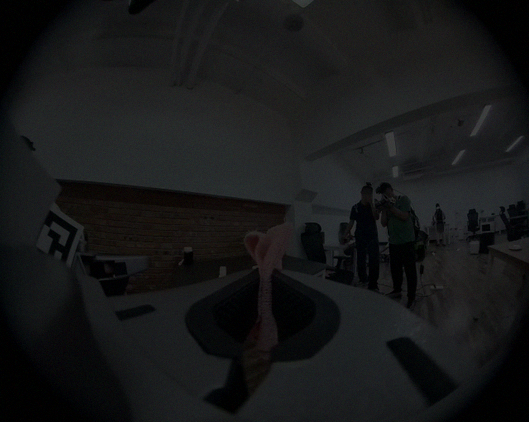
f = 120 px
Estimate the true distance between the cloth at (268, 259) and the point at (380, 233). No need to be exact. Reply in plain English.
~4.7 metres
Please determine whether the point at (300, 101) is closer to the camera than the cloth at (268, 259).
No
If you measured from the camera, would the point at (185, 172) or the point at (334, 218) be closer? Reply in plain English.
The point at (185, 172) is closer.
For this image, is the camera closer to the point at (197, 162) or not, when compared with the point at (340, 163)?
Yes
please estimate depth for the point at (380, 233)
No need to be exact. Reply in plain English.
Close to 3.0 metres.
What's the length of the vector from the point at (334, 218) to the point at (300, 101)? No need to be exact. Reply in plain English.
That's roughly 2.6 metres.
